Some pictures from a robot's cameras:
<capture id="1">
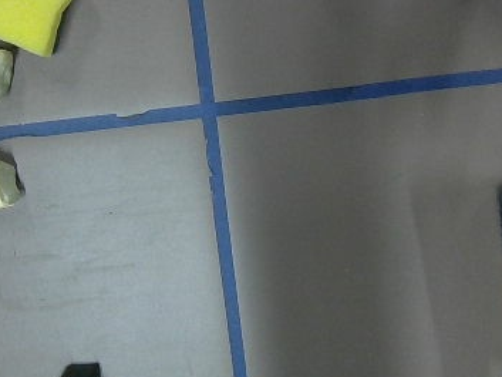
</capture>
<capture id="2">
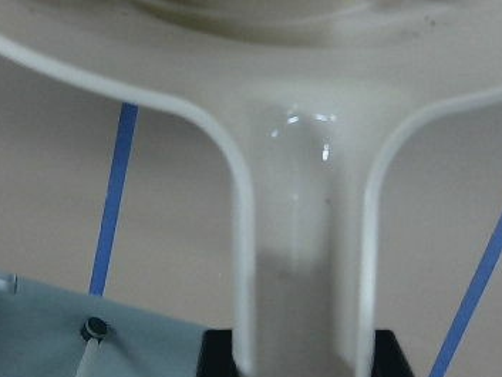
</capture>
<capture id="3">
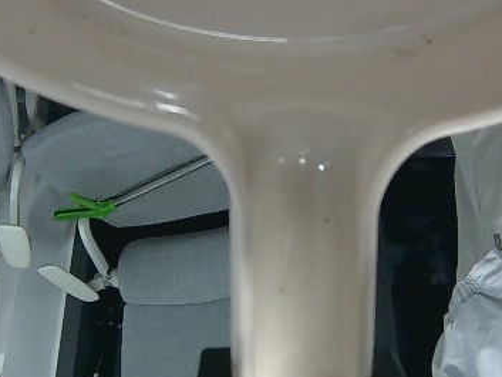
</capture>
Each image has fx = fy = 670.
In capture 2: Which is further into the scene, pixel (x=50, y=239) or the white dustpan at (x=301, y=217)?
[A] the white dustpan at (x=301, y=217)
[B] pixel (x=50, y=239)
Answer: [B]
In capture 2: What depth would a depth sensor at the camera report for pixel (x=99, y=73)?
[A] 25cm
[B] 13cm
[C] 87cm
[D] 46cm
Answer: [B]
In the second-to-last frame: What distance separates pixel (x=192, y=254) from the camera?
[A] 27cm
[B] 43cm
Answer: [B]
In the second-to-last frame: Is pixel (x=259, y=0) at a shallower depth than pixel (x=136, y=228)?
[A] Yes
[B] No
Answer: [A]
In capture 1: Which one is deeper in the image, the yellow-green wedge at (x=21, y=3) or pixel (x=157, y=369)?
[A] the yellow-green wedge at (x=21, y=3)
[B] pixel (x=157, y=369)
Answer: [B]
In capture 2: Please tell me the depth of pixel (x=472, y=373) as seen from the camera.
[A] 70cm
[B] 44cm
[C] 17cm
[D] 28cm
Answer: [B]
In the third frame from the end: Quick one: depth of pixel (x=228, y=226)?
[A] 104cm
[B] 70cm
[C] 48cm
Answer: [C]
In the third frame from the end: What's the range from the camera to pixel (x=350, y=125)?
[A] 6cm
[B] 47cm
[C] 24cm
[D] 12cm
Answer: [B]
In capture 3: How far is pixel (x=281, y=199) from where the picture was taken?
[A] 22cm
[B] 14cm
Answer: [B]
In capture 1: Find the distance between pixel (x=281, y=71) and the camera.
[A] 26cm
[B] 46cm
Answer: [B]
